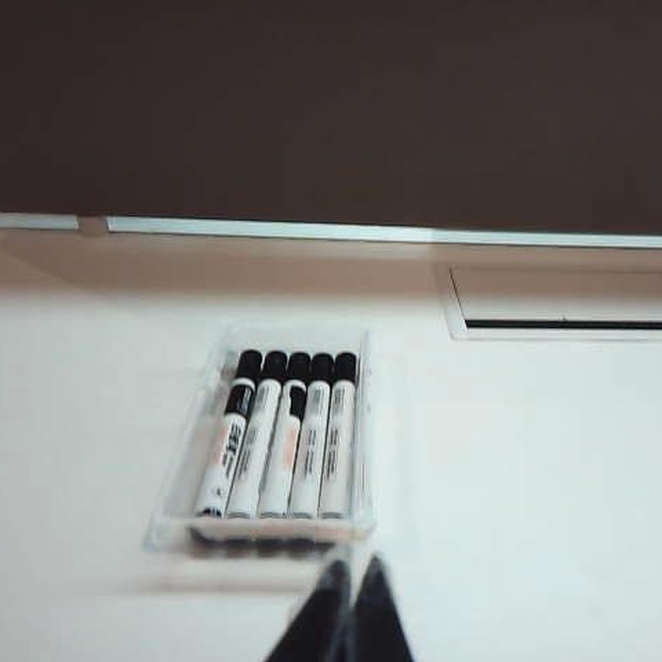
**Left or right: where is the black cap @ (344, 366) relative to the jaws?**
left

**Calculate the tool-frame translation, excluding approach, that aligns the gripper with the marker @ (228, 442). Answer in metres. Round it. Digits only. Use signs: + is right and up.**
-0.10, -0.15

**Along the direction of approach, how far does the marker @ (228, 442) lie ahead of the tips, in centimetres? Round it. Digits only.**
22

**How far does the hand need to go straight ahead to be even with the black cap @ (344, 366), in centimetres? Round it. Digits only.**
29

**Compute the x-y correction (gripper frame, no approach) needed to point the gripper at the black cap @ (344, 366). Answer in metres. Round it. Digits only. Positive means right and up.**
-0.04, -0.14

